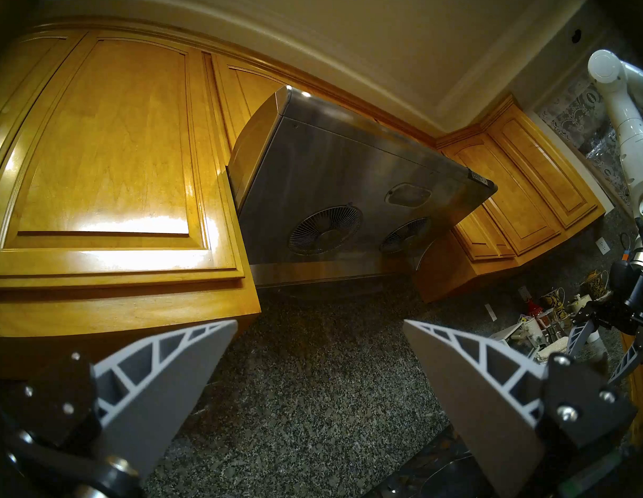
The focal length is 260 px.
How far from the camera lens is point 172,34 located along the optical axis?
72.5 cm

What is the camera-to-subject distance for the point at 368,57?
3.948 ft

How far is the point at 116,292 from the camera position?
1.026 feet

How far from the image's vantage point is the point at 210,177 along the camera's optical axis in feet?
1.62

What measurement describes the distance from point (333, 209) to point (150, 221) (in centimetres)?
39.3

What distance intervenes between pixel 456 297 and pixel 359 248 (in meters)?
0.82

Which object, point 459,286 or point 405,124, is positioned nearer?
point 459,286

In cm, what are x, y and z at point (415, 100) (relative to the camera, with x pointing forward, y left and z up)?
(152.4, -58.8, 93.4)

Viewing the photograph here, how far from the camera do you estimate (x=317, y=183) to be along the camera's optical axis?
0.53m

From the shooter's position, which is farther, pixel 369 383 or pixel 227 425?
pixel 369 383

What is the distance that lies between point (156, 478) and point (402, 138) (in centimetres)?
85.4

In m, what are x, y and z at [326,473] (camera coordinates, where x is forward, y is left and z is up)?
(0.553, -0.014, -0.555)

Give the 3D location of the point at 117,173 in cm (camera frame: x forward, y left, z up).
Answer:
(38.2, 34.2, 12.7)

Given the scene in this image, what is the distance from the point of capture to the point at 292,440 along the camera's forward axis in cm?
56.4

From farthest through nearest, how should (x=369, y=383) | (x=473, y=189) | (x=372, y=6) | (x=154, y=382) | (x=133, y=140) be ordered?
(x=372, y=6)
(x=473, y=189)
(x=369, y=383)
(x=133, y=140)
(x=154, y=382)

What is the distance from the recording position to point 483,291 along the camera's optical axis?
1568 millimetres

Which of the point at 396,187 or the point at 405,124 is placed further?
the point at 405,124

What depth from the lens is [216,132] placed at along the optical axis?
59.0cm

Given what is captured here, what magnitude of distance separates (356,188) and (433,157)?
0.678ft

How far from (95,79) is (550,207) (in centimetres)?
225.2

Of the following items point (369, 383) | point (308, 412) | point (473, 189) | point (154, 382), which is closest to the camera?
point (154, 382)

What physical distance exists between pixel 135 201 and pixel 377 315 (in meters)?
0.83

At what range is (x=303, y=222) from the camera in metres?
0.62
